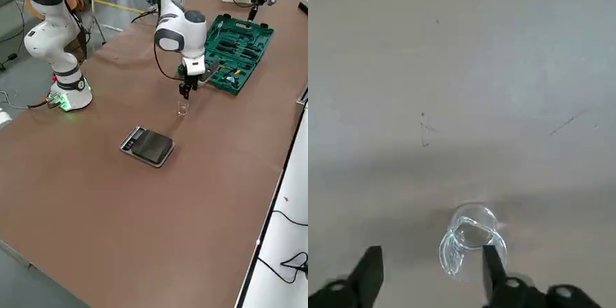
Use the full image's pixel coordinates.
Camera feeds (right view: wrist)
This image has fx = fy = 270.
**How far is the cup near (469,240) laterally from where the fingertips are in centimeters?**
right 2.7 cm

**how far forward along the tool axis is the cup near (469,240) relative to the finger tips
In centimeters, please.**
roughly 9.7 cm

